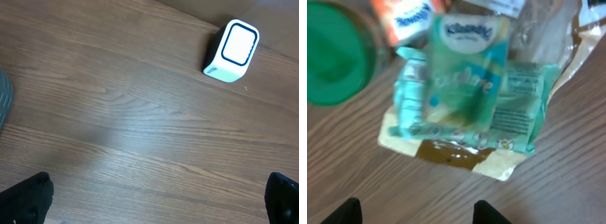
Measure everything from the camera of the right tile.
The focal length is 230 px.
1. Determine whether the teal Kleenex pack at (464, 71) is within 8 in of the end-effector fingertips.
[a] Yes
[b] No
[a]
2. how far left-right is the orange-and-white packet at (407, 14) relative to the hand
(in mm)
13 mm left.
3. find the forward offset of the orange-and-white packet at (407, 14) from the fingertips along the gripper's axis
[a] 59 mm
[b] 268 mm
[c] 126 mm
[c]
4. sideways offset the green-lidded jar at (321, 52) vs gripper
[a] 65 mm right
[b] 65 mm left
[b]
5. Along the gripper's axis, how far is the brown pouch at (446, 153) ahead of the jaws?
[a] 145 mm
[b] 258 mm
[a]
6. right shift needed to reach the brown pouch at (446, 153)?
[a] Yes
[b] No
[a]
